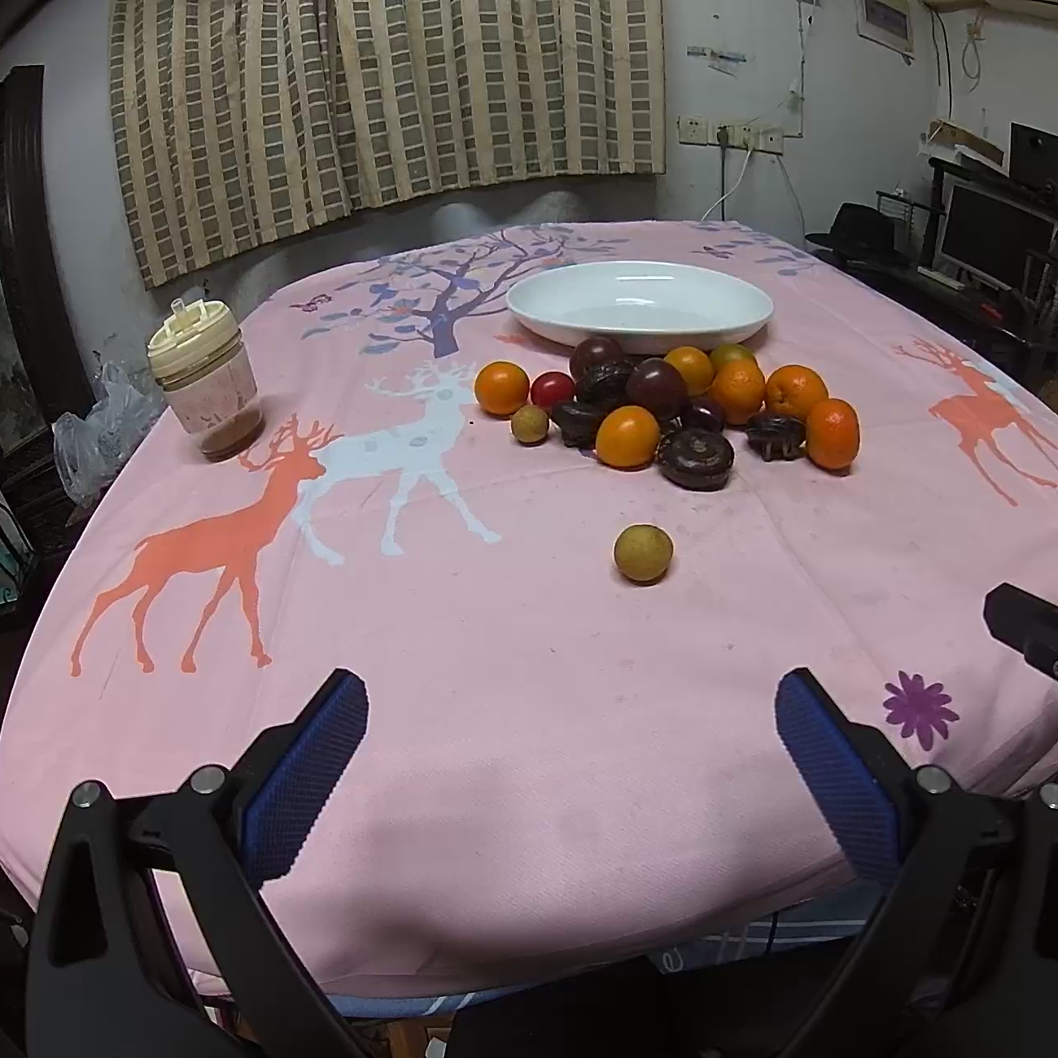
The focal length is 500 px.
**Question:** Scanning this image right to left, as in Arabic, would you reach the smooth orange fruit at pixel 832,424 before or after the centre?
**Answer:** before

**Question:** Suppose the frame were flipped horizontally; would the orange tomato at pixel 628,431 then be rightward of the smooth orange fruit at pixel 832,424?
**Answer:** yes

